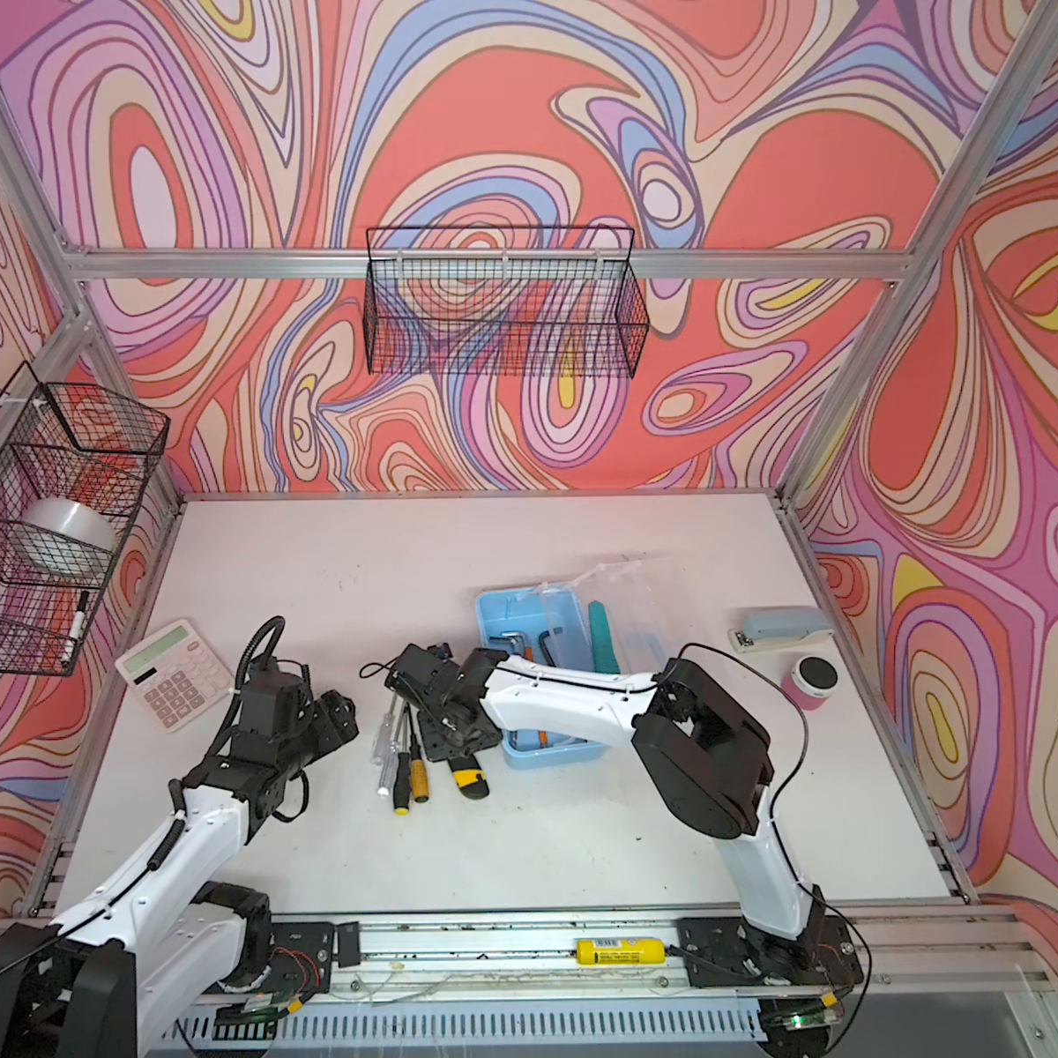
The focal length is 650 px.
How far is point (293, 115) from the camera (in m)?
0.81
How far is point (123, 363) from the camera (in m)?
1.05
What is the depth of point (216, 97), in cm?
79.2
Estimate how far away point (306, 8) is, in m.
0.73
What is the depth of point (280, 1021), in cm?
70.9
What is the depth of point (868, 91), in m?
0.79
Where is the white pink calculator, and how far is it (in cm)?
(179, 677), 95.8 cm
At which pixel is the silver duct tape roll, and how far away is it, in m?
(56, 540), 0.707 m
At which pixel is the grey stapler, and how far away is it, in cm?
(764, 625), 98.6 cm
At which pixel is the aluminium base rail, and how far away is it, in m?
(917, 951), 0.768 m
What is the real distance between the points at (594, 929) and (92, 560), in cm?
73.4
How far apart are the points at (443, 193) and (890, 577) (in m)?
0.87
